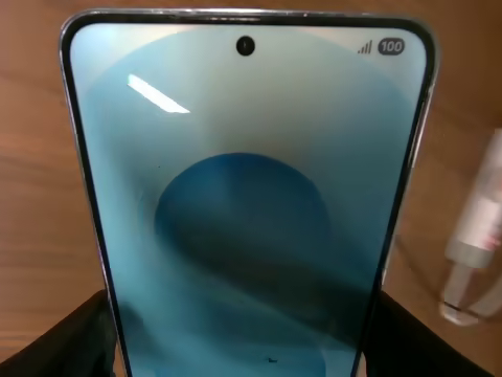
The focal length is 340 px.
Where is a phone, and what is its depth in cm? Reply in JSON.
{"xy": [249, 110], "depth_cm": 7.0}
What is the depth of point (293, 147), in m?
0.073
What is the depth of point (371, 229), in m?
0.081
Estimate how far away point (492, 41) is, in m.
0.414
